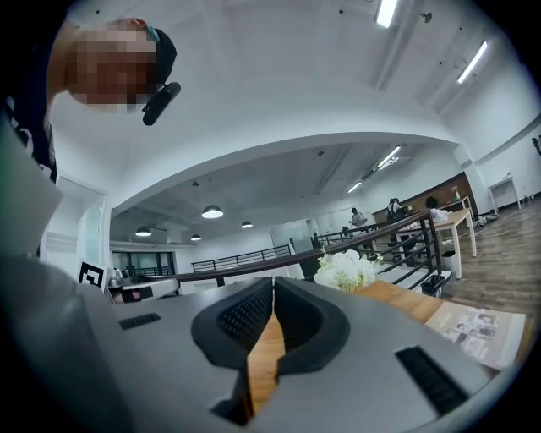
depth of the spot at (338, 276) (cm): 23
nearer the camera, the spot at (301, 271) or the spot at (253, 112): spot at (253, 112)
range to the spot at (172, 161) (cm): 139
Distance (the spot at (172, 161), the spot at (205, 143)) (cm): 54
